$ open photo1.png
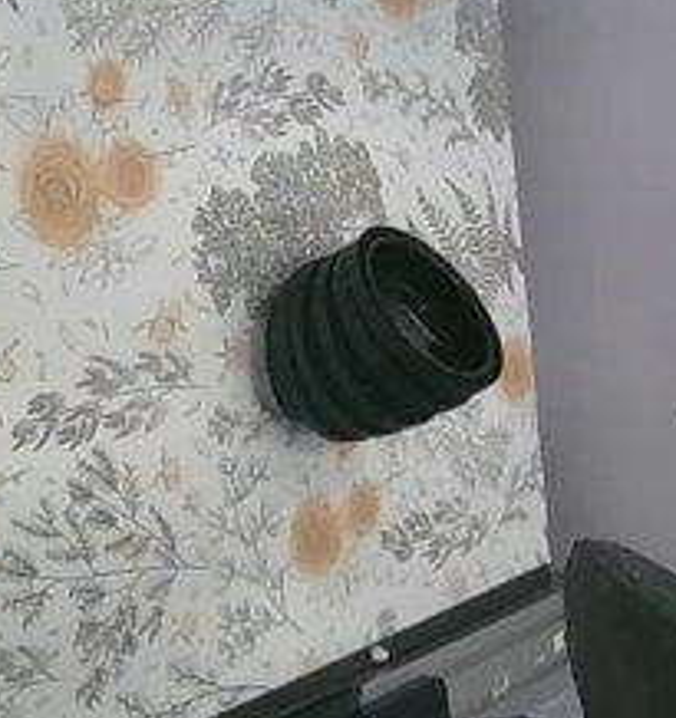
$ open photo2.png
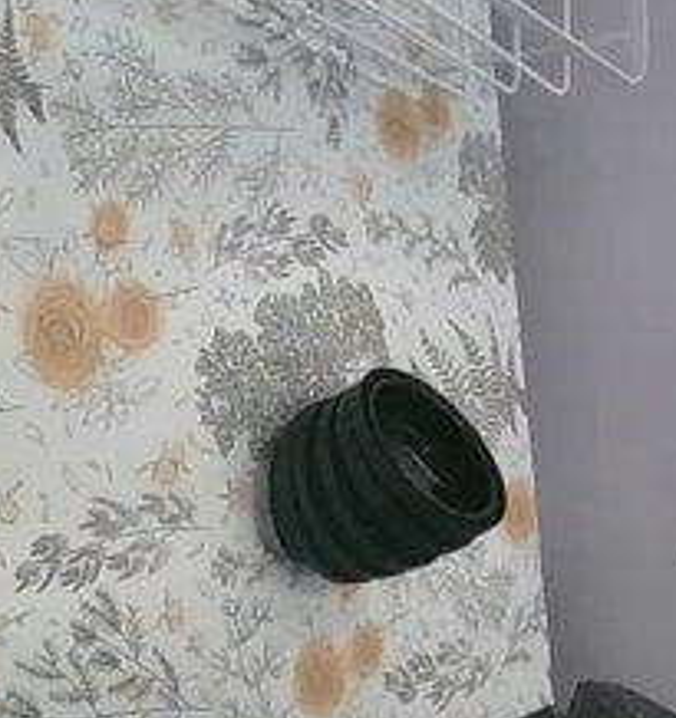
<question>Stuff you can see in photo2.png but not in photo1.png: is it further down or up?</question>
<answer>Up</answer>
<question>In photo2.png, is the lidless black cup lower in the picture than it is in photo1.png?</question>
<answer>Yes</answer>
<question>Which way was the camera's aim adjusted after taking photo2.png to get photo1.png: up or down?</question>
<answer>Down</answer>
